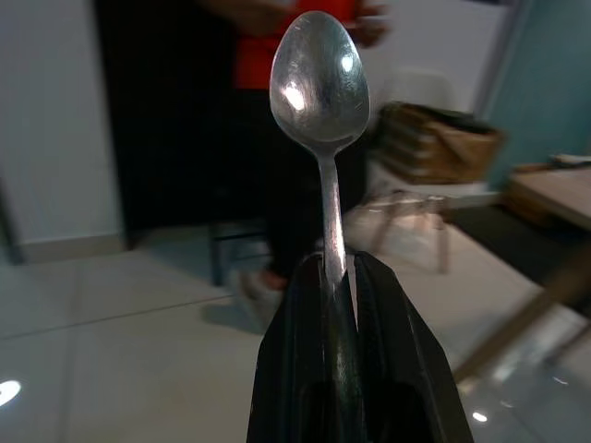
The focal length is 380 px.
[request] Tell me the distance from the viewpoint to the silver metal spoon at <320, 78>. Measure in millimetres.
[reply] 133
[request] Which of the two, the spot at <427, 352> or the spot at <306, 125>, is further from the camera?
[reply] spot at <306, 125>
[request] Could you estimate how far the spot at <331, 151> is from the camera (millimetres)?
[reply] 135
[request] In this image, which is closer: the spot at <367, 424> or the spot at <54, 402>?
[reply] spot at <367, 424>
